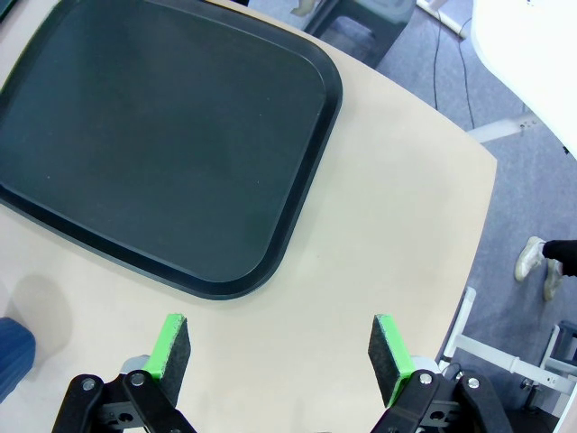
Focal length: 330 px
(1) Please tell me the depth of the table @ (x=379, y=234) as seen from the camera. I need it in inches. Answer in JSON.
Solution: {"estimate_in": 13.0}
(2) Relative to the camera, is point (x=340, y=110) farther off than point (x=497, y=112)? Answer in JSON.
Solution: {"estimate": false}
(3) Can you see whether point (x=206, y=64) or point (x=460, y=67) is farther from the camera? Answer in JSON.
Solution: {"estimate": "point (x=460, y=67)"}
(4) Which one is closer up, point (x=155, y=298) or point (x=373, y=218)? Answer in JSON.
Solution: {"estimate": "point (x=155, y=298)"}
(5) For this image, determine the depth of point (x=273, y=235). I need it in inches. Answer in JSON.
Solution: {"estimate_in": 11.8}
